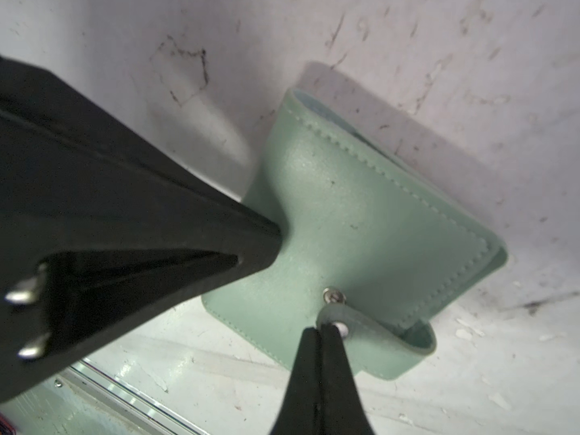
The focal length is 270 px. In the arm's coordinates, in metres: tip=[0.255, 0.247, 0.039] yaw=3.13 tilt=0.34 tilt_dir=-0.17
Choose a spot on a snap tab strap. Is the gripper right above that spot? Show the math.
Snap tab strap: at (379, 340)
Going straight down, the gripper lands at: (329, 317)
Error right in the image ≈ 0.019 m
Error up in the image ≈ 0.000 m
Image right, in the arm's axes = (cos(yaw), sin(yaw)) = (cos(3.13), sin(3.13)) = (-1.000, 0.012)
Image up, in the arm's axes = (-sin(yaw), cos(yaw)) = (-0.012, -1.000)
Move = error right * image right + error up * image up = 0.019 * (-1.000, 0.012) + 0.000 * (-0.012, -1.000) = (-0.019, 0.000) m
Target = tip + move = (0.255, 0.247) + (-0.019, 0.000) = (0.236, 0.247) m
Distance to move = sqrt((-0.019)^2 + 0.000^2) = 0.019 m
Lined up (within 0.02 m)? 0.019 < 0.02, so yes
